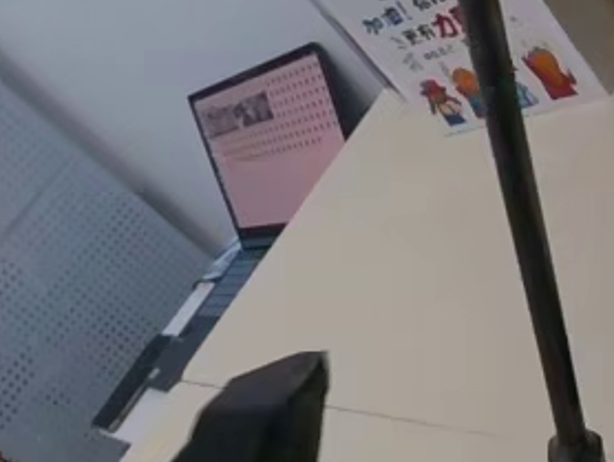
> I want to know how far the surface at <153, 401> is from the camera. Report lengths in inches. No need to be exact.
45in.
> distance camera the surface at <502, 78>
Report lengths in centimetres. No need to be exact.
8cm.
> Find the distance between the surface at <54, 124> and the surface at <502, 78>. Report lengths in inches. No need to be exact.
61in.
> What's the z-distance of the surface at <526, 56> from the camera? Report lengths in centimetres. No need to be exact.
55cm.
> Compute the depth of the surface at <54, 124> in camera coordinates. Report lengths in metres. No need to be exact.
1.55m.
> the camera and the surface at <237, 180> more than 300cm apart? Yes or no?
No.
